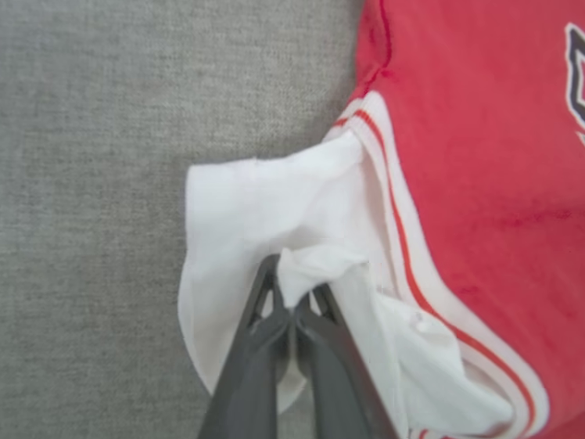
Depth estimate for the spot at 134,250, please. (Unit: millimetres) approximately 117 millimetres
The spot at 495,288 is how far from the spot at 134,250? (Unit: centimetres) approximately 13.0 centimetres
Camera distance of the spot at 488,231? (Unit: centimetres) approximately 14.7 centimetres
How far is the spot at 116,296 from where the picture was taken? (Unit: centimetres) approximately 11.5 centimetres
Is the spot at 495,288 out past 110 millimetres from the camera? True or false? true
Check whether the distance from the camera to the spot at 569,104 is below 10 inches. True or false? true
